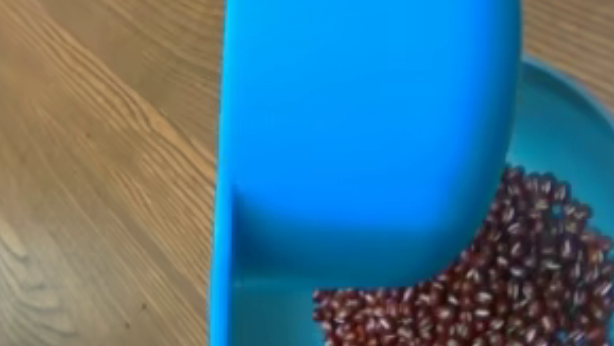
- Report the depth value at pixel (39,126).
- 592 mm
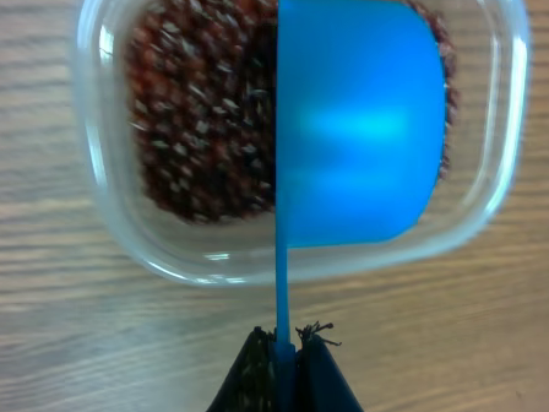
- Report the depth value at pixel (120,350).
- 219 mm
